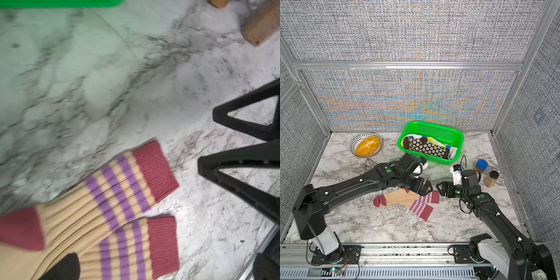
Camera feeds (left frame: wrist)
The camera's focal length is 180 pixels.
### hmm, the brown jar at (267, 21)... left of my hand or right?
right

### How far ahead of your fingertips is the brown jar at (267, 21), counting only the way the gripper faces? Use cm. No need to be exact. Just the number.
29

